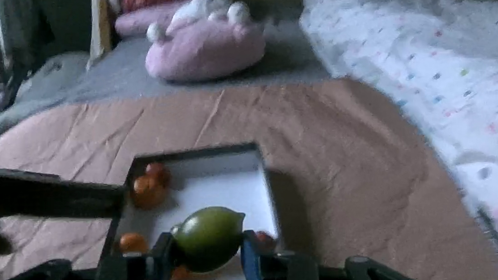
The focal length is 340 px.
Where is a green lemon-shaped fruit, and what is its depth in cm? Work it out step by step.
Location: (208, 238)
Endpoints: (181, 249), (242, 226)
Span in pixels = √((242 − 181)² + (249 − 226)²) = 65 px
Real span ≈ 2.8 cm
Distance = focal length × real span / span in pixels = 340 × 2.8 / 65 = 14.6 cm
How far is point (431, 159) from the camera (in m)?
0.427
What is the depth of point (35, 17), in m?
1.743
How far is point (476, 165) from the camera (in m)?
0.345
